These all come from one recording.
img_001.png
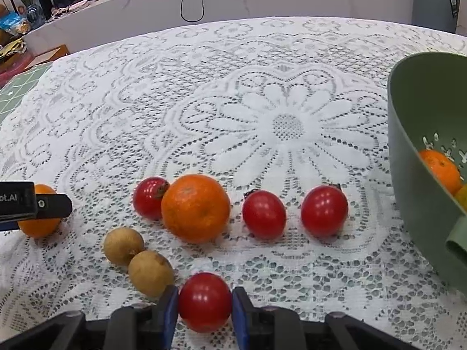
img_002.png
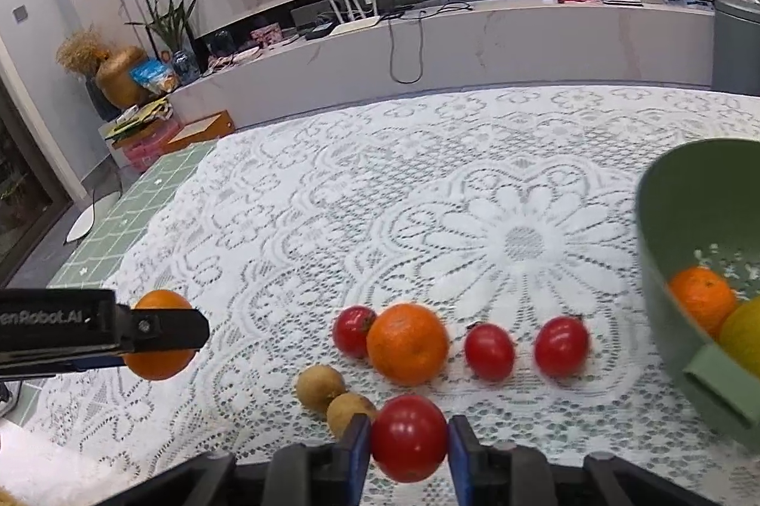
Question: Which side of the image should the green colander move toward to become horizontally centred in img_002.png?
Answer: left

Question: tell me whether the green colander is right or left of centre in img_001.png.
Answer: right

